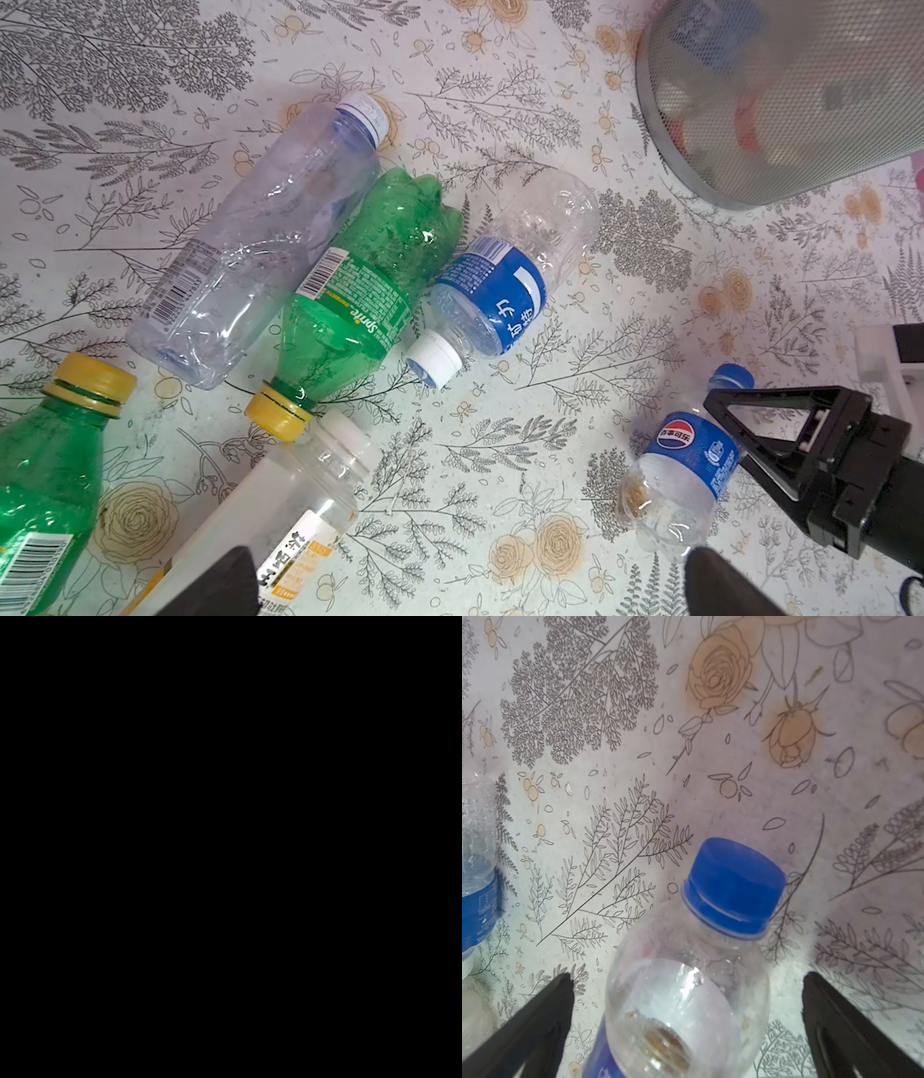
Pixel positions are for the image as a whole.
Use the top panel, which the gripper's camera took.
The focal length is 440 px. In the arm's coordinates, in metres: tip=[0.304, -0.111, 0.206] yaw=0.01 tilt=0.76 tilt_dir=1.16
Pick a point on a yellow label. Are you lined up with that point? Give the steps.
Yellow label: pixel (294, 569)
Where the gripper would land, going straight down: (365, 484)
Offset right in the picture ≈ -0.032 m
Offset up in the picture ≈ -0.033 m
Picture right, in the arm's axes = (cos(yaw), sin(yaw)) = (cos(0.01), sin(0.01)) = (1.000, 0.010)
Picture up, in the arm's axes = (-sin(yaw), cos(yaw)) = (-0.010, 1.000)
Move = offset right × picture right + offset up × picture up = -0.032 × (1.000, 0.010) + (-0.033) × (-0.010, 1.000) = (-0.032, -0.033) m
New position = tip + move = (0.304, -0.111) + (-0.032, -0.033) = (0.272, -0.144) m
Distance to move = √((-0.032)² + (-0.033)²) = 0.046 m
Lined up (within 0.02 m)? 0.046 ≥ 0.02, so no
